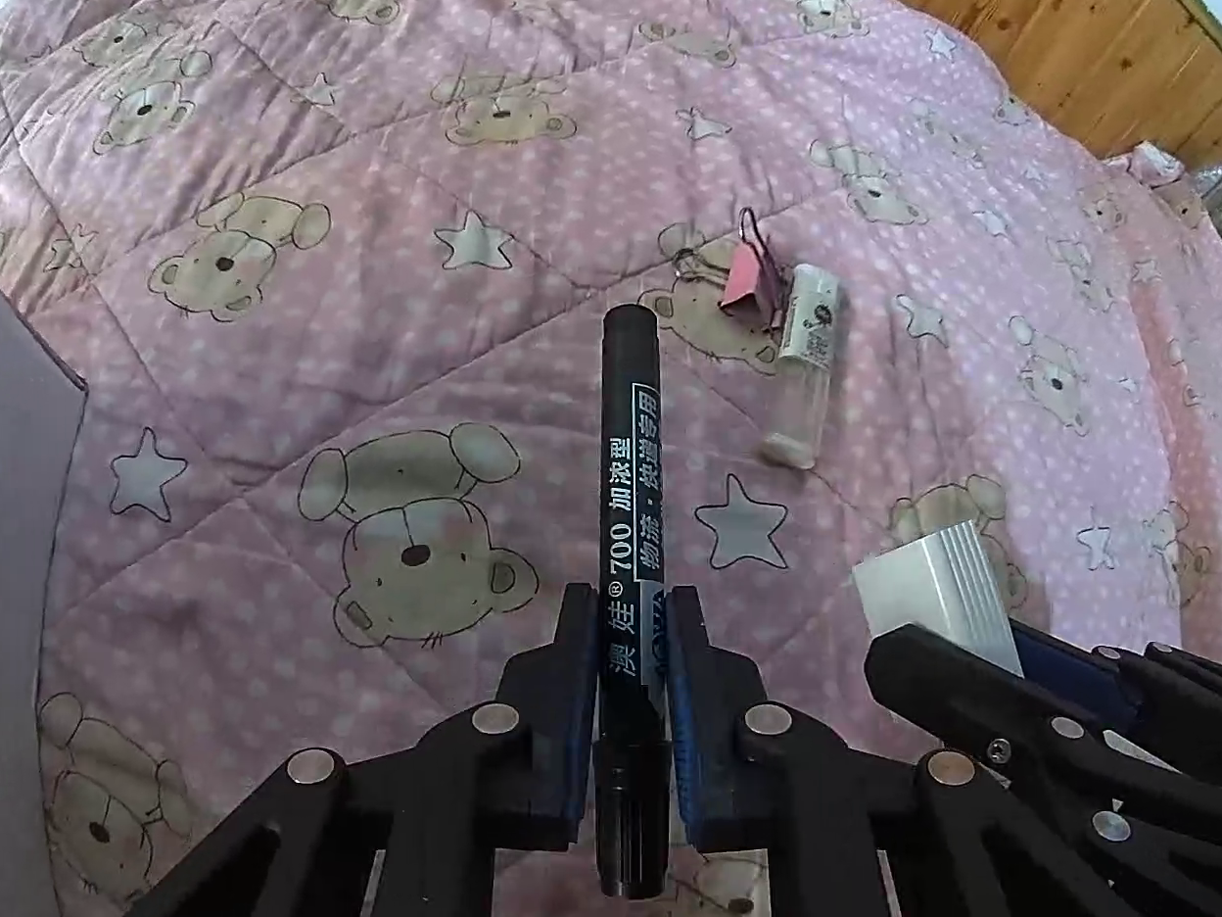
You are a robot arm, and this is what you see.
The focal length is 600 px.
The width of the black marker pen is 13mm.
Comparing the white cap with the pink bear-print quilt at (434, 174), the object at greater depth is the pink bear-print quilt.
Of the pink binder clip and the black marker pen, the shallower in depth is the black marker pen.
